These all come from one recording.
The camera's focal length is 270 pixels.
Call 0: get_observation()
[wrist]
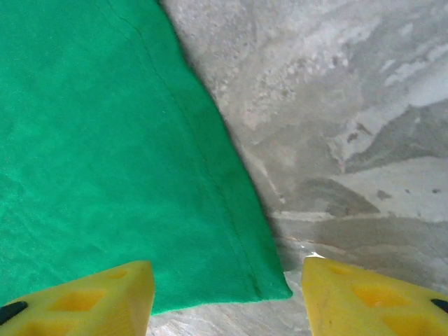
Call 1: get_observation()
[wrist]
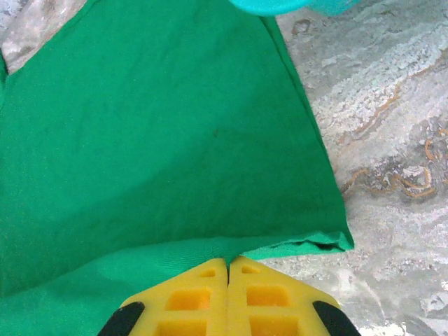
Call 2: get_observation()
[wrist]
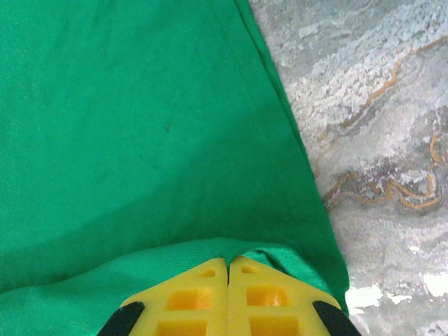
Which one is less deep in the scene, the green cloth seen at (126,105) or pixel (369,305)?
pixel (369,305)

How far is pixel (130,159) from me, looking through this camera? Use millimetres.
approx. 211 millimeters

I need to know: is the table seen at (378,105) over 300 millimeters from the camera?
no

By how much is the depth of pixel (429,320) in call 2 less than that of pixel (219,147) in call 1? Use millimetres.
99 millimeters

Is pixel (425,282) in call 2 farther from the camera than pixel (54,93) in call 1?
no

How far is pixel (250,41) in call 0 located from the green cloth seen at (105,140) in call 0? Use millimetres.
approx. 85 millimeters

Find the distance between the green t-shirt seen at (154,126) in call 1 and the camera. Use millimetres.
approx. 280 millimeters

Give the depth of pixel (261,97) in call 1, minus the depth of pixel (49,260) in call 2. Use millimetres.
-46 millimeters

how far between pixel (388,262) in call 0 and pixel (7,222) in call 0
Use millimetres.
approx. 274 millimeters

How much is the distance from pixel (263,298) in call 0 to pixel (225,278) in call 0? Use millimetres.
approx. 19 millimeters

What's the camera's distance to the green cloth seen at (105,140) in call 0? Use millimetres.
approx. 133 millimeters

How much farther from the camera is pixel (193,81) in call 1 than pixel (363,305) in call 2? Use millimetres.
97 millimeters

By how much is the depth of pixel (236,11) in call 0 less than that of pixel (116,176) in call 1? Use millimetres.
223 millimeters

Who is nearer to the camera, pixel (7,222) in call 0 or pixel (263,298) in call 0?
pixel (263,298) in call 0

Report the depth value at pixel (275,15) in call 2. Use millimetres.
approx. 155 millimeters

